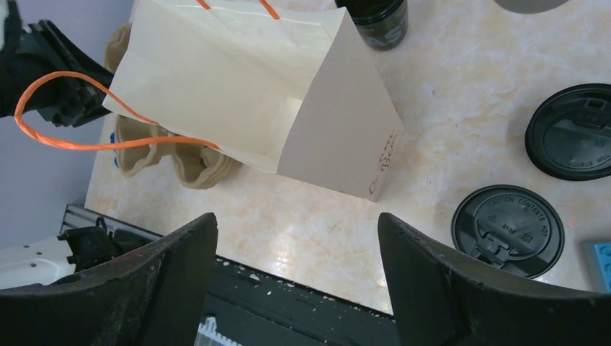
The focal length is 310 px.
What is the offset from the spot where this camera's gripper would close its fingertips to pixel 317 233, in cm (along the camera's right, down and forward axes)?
(2.1, 6.8, 31.9)

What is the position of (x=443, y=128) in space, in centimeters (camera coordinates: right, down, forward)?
(18.3, -6.2, 41.2)

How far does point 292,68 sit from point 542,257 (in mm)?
299

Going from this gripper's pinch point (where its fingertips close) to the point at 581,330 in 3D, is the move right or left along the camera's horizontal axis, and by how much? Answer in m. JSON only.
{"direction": "right", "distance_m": 0.045}

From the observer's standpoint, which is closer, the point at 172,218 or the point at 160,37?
the point at 160,37

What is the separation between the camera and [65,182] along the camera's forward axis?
29.30 inches

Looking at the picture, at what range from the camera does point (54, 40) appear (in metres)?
0.332

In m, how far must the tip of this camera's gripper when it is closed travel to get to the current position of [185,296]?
0.060

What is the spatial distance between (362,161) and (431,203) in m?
0.148

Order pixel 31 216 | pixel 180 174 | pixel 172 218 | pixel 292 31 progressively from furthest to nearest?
pixel 31 216, pixel 172 218, pixel 180 174, pixel 292 31

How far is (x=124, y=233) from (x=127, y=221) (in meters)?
0.027

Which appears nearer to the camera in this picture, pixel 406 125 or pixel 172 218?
pixel 406 125

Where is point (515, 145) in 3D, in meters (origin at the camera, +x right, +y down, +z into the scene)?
(0.254, -0.036, 0.374)

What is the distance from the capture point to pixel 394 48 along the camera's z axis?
0.457 metres

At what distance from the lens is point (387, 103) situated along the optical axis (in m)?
0.320

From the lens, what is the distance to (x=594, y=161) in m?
0.301

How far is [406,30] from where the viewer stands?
1.438ft

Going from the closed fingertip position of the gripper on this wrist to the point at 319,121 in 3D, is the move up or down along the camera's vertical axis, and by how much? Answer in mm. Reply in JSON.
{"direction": "up", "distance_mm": 57}

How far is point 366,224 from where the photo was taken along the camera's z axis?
439 millimetres

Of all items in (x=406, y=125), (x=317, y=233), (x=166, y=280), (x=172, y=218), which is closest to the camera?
(x=166, y=280)

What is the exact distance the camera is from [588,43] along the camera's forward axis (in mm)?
357

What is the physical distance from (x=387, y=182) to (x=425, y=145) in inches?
2.81

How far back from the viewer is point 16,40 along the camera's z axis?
1.011ft

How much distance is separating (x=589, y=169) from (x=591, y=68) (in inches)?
5.32

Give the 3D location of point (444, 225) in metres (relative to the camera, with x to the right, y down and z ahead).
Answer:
(0.177, 0.064, 0.395)

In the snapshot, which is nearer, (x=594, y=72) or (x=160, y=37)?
(x=160, y=37)

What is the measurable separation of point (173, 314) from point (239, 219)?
0.443m
